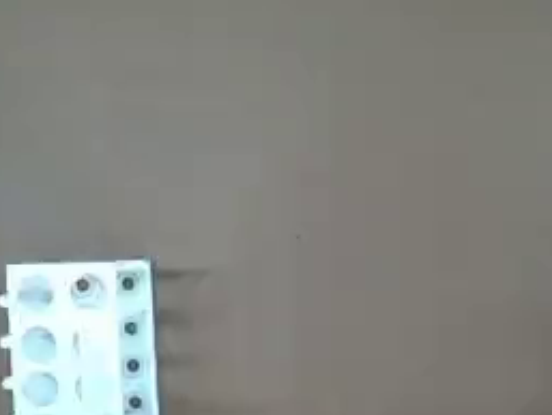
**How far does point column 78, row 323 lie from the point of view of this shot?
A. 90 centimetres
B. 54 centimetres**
B

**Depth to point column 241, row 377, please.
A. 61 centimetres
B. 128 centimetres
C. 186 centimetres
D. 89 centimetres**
A

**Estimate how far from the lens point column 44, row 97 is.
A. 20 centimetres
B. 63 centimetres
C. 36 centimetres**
B

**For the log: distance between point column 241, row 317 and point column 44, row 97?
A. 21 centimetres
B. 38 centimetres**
A

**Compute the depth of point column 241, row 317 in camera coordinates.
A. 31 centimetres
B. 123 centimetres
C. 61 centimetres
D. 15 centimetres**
C

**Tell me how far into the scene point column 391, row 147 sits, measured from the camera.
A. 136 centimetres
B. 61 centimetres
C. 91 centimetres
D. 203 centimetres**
B

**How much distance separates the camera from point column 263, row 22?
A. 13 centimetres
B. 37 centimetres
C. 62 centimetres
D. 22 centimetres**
C

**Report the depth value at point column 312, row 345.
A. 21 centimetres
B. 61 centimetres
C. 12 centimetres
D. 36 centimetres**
B

